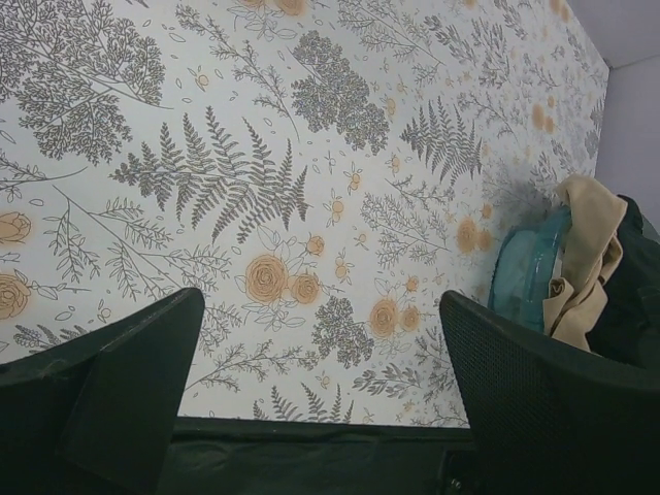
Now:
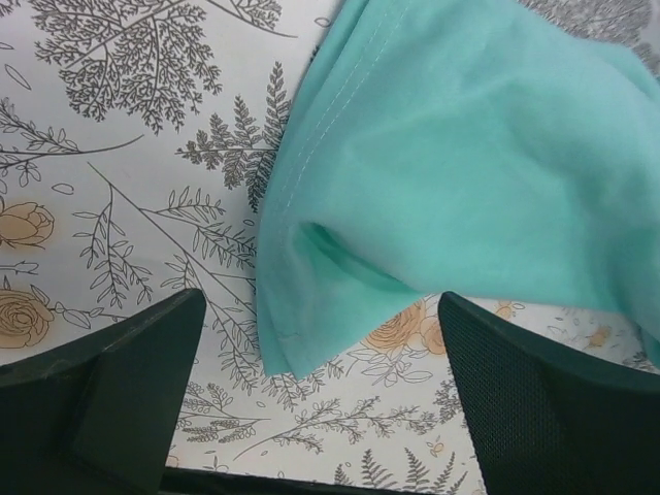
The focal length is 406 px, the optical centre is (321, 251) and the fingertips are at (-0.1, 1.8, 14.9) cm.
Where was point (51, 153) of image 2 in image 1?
[28, 180]
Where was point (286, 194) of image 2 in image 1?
[181, 198]
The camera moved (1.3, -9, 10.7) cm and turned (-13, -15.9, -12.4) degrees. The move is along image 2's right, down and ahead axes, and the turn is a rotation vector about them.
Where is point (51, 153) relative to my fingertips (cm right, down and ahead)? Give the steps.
Same point in image 1: (28, 180)
Lens distortion: small
Corrected for the turn = (28, 180) rotated by (13, 15.9, 12.4) degrees = (187, 49)
Parallax in x = 187 − 51 = 136 px
Pixels from centre = 187 − 321 = -134 px
Depth = (focal length × move right − pixels from centre × move ahead) ÷ parallax = (406 × 1.3 − (-134) × 10.7) ÷ 136 = (527.8 − (-1433.8)) ÷ 136 = 1961.6 ÷ 136 = 14.4 cm
Right of the camera ≈ -9.8 cm
Down from the camera ≈ -3.5 cm
From the fingertips = (right, down, depth) − fingertips = (-9.8, -3.5, 14.4) − (-0.1, 1.8, 14.9) = (-9.7, -5.3, -0.5) cm
Between the fingers? no
